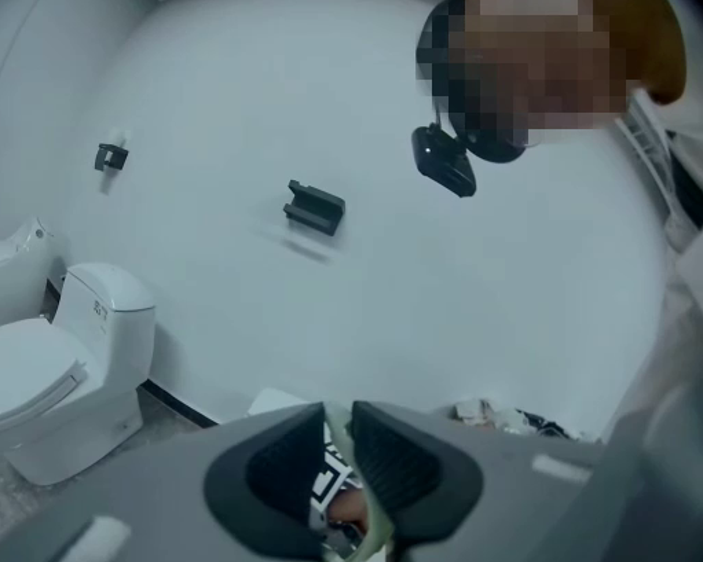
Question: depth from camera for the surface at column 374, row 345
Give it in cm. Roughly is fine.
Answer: 69

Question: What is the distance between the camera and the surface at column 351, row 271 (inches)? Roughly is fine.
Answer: 27

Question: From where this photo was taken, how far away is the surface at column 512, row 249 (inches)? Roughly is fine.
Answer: 26

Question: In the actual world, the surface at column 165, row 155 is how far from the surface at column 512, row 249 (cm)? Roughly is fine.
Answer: 144

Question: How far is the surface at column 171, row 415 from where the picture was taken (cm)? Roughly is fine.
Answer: 66

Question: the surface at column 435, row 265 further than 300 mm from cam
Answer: yes

